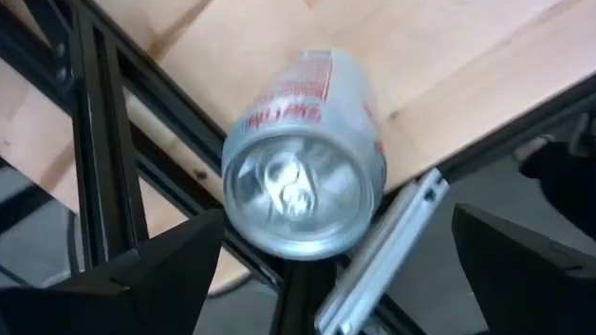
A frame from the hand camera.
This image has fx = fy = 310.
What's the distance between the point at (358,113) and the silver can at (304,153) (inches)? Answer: About 1 inch.
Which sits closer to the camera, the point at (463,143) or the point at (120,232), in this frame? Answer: Going with the point at (120,232).
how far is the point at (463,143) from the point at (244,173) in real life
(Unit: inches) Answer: It's about 7 inches.
